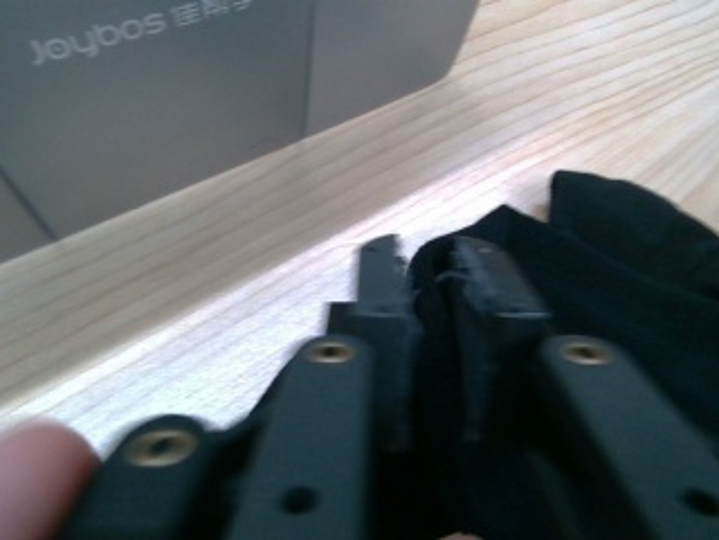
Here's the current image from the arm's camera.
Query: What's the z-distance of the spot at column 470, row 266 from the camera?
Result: 9.4cm
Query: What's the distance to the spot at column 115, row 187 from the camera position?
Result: 12.5cm
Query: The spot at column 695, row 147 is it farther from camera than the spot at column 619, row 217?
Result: yes
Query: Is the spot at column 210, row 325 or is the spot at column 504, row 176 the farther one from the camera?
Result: the spot at column 504, row 176
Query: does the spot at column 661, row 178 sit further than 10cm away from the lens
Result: yes
